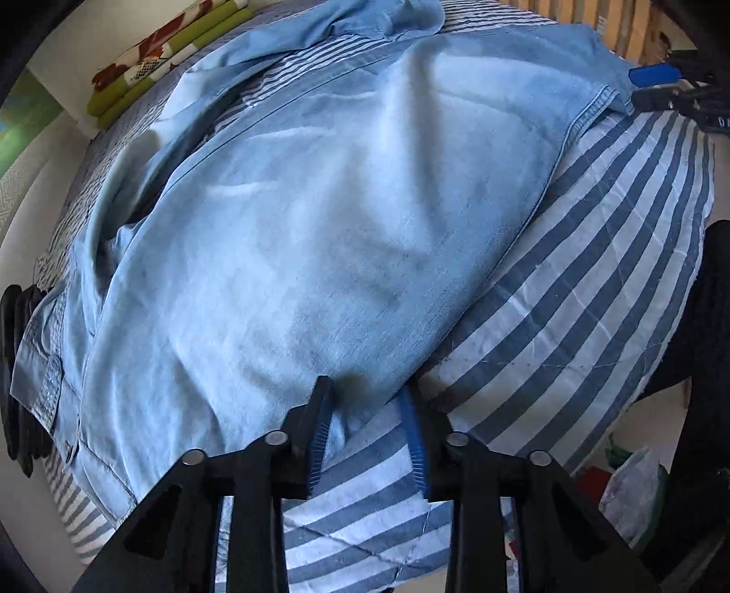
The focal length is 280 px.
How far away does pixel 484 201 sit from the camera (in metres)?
0.129

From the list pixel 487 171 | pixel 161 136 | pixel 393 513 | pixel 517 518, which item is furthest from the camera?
pixel 161 136

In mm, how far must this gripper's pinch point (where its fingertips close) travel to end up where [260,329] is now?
59

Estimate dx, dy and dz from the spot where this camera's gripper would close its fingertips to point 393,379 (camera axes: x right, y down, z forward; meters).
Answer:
(0.011, -0.006, -0.013)

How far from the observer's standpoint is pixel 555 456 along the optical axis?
0.092 metres

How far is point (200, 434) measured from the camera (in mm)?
120

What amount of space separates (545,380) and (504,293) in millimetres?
46

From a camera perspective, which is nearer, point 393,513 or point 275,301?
point 393,513

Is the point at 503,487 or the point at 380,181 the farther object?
the point at 380,181

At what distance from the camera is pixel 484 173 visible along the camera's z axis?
13.3 centimetres

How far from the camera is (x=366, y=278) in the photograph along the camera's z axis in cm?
12.8

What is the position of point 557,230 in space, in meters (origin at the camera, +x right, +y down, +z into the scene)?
(0.105, -0.045, 0.125)

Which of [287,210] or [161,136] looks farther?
[161,136]

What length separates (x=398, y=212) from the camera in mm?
135

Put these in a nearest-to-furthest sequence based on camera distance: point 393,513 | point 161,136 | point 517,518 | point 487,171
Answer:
point 517,518 → point 393,513 → point 487,171 → point 161,136

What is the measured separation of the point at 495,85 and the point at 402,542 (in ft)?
0.987

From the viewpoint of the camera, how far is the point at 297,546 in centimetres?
10.5

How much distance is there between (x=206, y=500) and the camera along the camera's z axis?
0.171 feet

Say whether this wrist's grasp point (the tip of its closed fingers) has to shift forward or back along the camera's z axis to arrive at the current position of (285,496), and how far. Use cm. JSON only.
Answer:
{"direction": "back", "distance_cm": 6.6}

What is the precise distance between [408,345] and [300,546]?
12.0cm

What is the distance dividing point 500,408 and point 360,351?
0.219 feet

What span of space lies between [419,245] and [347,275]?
1.44 inches

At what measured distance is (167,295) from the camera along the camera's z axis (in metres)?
0.154

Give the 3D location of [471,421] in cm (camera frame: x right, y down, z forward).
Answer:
(4.5, 4.7, 10.8)

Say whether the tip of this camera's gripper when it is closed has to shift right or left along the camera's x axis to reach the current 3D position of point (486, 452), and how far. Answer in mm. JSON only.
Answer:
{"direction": "right", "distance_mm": 35}

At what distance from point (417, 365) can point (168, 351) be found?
15.1 centimetres

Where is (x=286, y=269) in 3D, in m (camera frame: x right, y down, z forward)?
(-0.041, -0.021, 0.139)
